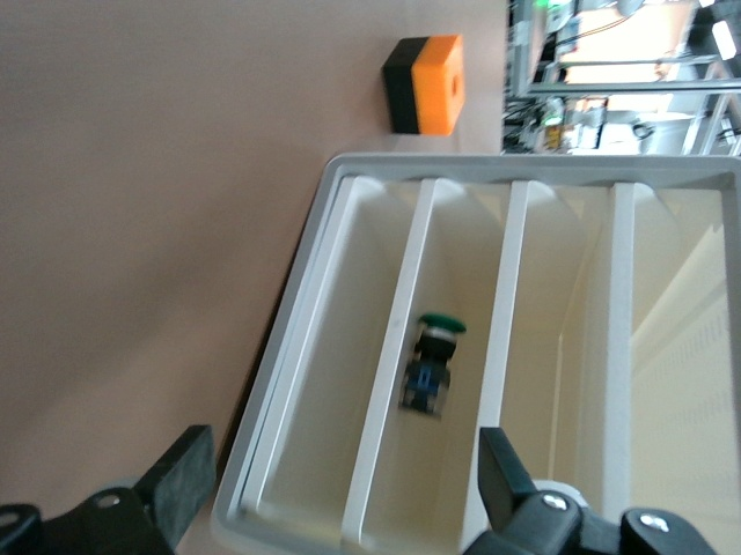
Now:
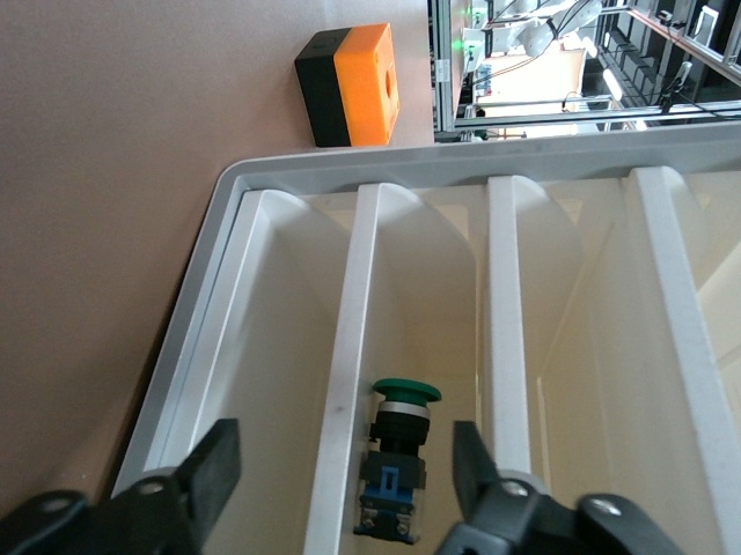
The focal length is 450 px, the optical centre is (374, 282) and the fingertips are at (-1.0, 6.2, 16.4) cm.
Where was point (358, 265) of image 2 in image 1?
[416, 236]
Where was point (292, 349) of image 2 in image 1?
[364, 294]
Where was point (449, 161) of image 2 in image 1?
[487, 167]
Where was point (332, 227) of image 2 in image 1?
[401, 205]
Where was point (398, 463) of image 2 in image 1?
[431, 367]
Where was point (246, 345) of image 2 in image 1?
[337, 288]
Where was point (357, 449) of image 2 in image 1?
[404, 357]
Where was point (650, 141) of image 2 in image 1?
[628, 165]
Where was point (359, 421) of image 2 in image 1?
[407, 340]
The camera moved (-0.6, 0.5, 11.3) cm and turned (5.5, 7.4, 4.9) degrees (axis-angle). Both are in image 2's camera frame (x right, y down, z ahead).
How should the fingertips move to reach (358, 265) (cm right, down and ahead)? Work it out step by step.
Match in image 1: (416, 236)
Lens distortion: small, but the point shifts too little to triangulate reliably
Depth ≈ 21.6 cm
Right of the camera = (x − centre x) × depth / focal length = (358 − 374) × 21.6 / 450 = -0.8 cm
Down from the camera = (y − centre y) × depth / focal length = (265 − 282) × 21.6 / 450 = -0.8 cm
Offset = (right, down, depth) − fingertips = (-0.8, -0.8, 21.6) − (-1.0, 6.2, 16.4) = (0.2, -7.0, 5.2) cm
Between the fingers? no
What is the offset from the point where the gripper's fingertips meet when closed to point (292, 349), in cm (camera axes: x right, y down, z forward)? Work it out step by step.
Match in image 1: (364, 294)
Lens distortion: small
With the camera's turn undone = (364, 294) rotated by (-5.5, -7.4, -4.9) degrees = (308, 341)
Parallax in x = 308 − 292 = 16 px
Pixels from centre = 308 − 374 = -66 px
Depth = (focal length × move right − pixels from centre × move ahead) / parallax = (450 × (-0.6) − (-66) × 11.3) / 16 = (-270 − (-745.8)) / 16 = 475.8 / 16 = 29.7 cm
Right of the camera = (x − centre x) × depth / focal length = (292 − 374) × 29.7 / 450 = -5.4 cm
Down from the camera = (y − centre y) × depth / focal length = (349 − 282) × 29.7 / 450 = 4.4 cm
Offset = (right, down, depth) − fingertips = (-5.4, 4.4, 29.7) − (-1.0, 6.2, 16.4) = (-4.4, -1.8, 13.3) cm
Between the fingers? no
